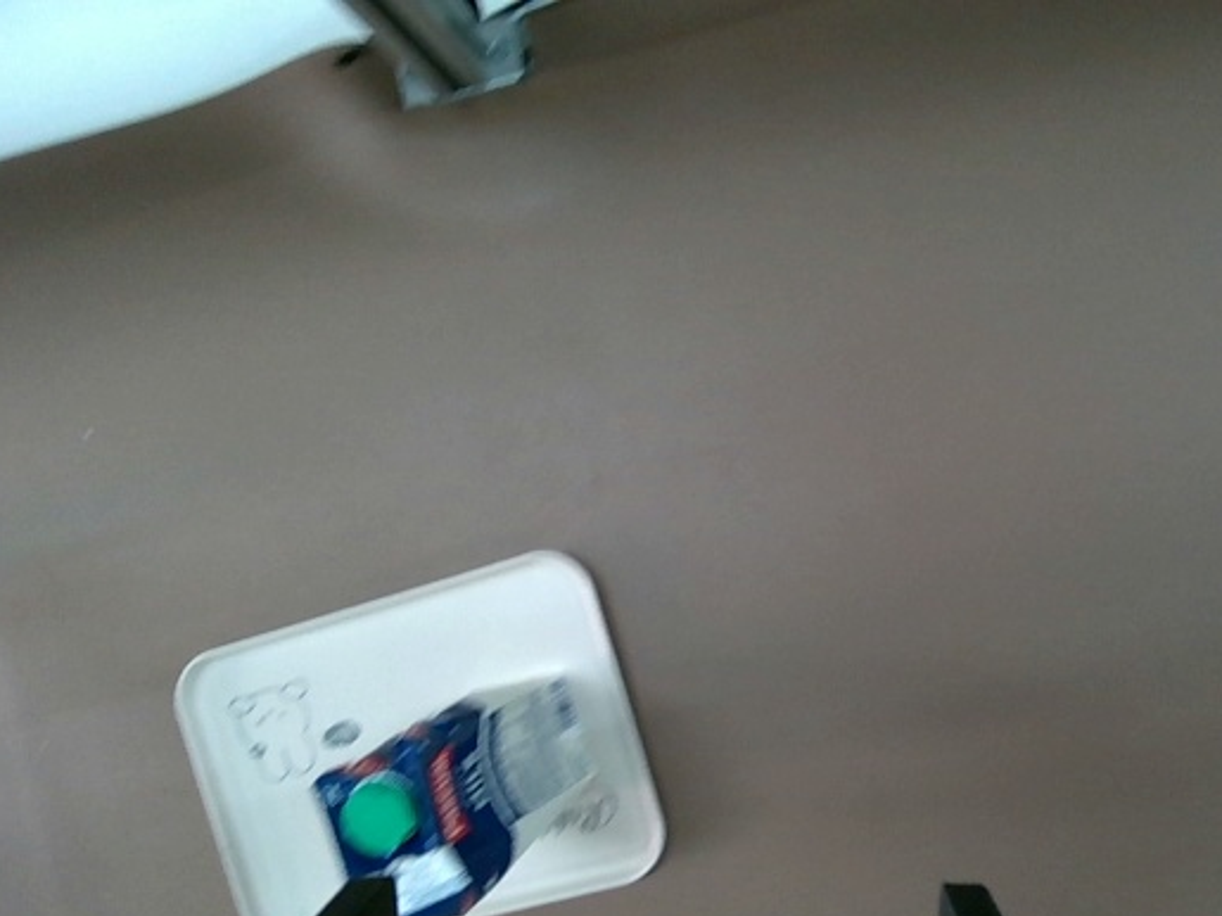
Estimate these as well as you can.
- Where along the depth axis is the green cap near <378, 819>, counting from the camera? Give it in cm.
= 41.5
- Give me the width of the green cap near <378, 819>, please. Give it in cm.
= 3.6
